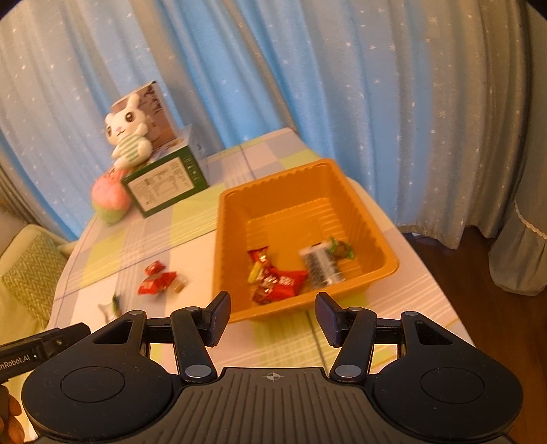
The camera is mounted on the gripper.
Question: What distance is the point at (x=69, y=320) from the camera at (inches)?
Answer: I'd say 16.8 inches.

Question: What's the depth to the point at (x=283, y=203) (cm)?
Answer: The depth is 46.5 centimetres.

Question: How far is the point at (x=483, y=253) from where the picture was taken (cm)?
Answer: 99.4 centimetres.

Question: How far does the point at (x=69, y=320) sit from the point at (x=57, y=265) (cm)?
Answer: Estimated: 91.7 centimetres.

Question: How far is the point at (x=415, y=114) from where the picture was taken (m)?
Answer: Its depth is about 0.760 metres.

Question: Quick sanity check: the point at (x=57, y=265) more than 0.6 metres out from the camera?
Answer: yes

